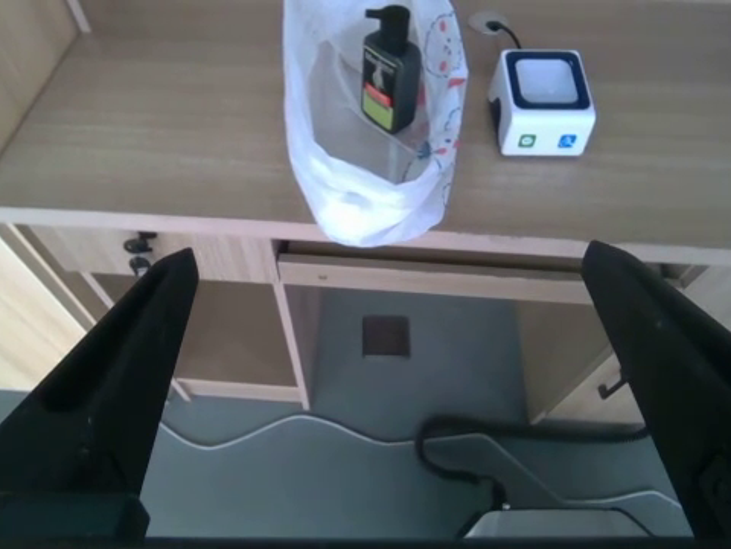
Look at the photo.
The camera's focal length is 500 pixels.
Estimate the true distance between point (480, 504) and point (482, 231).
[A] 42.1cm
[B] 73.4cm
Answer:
[B]
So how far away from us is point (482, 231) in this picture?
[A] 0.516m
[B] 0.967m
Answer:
[A]
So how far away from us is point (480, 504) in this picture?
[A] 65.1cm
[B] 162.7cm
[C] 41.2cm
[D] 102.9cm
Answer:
[D]
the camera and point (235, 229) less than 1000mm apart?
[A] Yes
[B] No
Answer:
[A]
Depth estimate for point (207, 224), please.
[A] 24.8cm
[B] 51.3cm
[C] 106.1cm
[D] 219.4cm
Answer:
[B]
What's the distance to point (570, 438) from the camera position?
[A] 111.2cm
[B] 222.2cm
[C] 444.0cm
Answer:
[A]
